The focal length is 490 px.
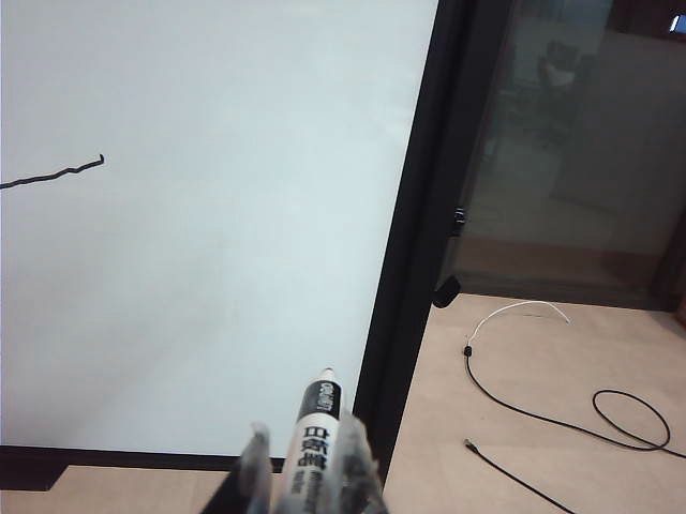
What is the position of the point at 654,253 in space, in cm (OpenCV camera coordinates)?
(143.1, -1.0, 229.8)

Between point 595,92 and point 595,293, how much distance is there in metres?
0.949

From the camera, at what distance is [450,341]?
1.869m

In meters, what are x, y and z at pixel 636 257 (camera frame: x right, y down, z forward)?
(1.344, 0.010, 2.294)

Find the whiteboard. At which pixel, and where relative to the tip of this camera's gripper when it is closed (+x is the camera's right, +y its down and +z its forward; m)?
(214, 214), offset (-0.075, -0.063, 0.208)

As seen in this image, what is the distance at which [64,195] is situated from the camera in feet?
0.953

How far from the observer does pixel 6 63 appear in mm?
258

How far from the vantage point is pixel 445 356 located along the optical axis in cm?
176.1

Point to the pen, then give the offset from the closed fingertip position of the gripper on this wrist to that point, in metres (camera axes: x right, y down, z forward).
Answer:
(317,423), offset (0.002, -0.001, 0.008)

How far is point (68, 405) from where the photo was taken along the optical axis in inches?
13.86

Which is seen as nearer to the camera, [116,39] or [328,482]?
[328,482]

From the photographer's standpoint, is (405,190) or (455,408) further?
(455,408)

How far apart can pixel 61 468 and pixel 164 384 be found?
0.106 m

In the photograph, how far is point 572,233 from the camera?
7.207 ft

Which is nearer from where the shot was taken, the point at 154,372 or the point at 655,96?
the point at 154,372

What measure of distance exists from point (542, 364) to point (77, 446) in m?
1.747

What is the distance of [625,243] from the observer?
225.4cm

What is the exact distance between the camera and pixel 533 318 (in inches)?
85.17

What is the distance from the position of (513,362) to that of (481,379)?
203 mm
